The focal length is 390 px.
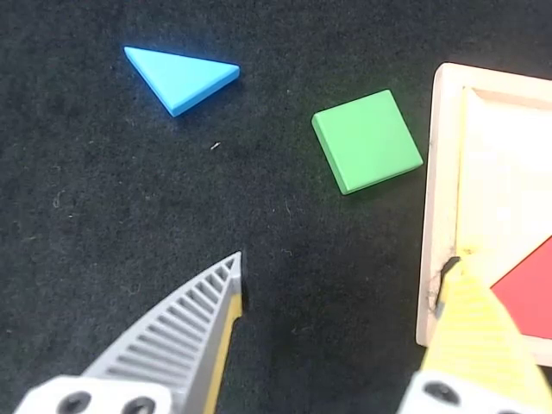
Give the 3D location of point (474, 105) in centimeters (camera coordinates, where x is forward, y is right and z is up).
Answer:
(17.4, 9.2, 4.2)

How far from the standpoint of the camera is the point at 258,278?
6.01 inches

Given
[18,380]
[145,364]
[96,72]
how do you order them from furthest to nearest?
[96,72] → [18,380] → [145,364]

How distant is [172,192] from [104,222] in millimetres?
28

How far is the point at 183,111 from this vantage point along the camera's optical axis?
0.164 metres

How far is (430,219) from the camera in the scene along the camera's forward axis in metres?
0.161

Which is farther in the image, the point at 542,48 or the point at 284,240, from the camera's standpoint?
the point at 542,48

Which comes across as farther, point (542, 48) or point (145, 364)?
point (542, 48)

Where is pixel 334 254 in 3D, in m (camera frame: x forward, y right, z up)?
(0.157, 0.027, -0.021)

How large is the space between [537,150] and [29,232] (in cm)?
21.3

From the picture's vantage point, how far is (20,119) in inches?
6.26

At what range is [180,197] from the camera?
0.157m

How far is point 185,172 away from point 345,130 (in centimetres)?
6.7

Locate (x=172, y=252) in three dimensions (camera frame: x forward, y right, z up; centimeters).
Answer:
(15.2, -3.7, -2.0)

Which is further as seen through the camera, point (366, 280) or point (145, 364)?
point (366, 280)

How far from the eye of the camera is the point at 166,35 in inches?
6.78

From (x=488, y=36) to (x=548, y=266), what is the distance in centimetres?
10.7

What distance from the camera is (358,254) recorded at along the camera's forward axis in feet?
0.518

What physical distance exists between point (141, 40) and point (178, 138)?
0.048 m

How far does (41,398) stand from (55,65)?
0.459ft

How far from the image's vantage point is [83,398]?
7.3cm

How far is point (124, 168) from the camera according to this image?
15.8cm

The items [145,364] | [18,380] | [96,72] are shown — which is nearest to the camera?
[145,364]
